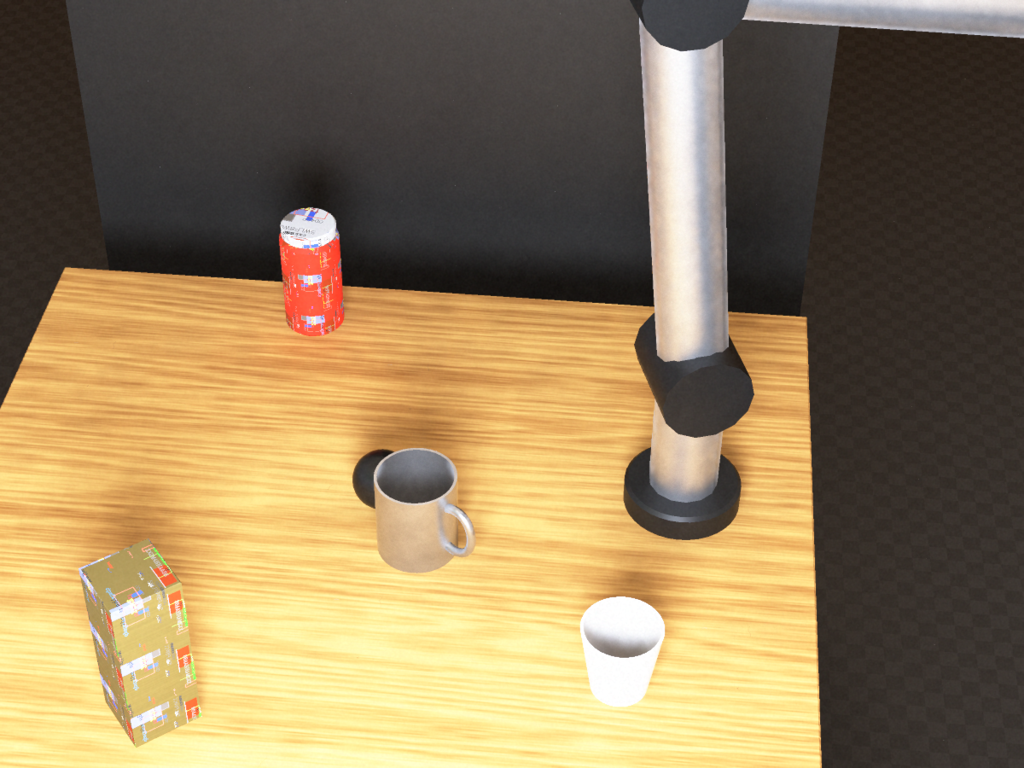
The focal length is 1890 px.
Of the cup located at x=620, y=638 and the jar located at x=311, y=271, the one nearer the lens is the cup.
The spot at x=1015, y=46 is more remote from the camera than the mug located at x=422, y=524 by 2.14 m.
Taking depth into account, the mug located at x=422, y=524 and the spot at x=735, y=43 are 0.77 m apart.
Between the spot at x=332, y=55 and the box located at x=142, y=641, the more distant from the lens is the spot at x=332, y=55.
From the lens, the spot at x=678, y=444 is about 2.01 m away.
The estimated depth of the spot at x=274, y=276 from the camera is 2.65 m.
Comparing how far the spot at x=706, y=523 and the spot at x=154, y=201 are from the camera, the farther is the spot at x=154, y=201.
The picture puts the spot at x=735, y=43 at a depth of 2.34 m.
